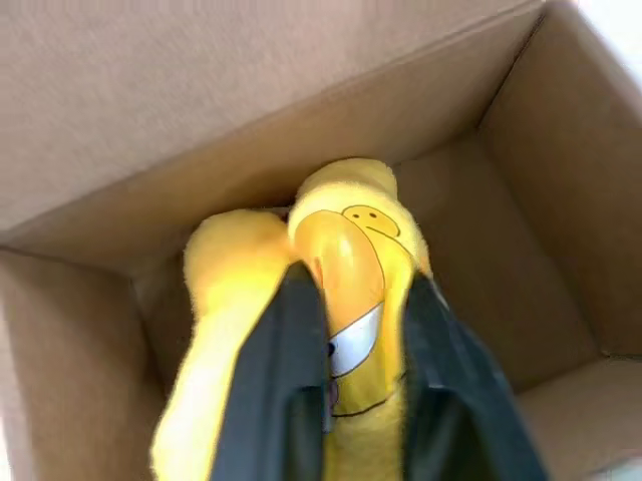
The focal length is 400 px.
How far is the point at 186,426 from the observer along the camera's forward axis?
0.077 m

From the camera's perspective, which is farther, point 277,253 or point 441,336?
point 277,253

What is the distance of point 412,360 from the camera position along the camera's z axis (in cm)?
6.5

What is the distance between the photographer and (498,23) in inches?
3.50

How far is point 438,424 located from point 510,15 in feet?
0.290

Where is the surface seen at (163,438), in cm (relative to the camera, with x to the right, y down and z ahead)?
(-3.2, 4.0, 7.9)

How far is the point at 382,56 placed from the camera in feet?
0.288

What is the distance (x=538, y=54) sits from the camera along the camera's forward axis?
0.323ft

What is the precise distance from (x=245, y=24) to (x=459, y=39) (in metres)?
0.048

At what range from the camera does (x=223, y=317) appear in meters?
0.090

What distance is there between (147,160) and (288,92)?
36 millimetres

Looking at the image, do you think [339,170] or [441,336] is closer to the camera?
[441,336]

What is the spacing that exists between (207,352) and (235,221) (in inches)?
1.44

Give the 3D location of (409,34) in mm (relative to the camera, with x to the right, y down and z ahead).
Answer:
(19, -45, 85)

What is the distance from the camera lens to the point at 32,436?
77 millimetres

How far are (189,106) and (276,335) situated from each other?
0.053m

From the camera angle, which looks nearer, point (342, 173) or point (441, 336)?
point (441, 336)

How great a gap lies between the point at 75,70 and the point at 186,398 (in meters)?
0.071

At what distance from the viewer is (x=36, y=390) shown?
3.19 inches

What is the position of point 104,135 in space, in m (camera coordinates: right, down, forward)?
(-0.046, -0.023, 0.084)

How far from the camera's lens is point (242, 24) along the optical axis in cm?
7.9
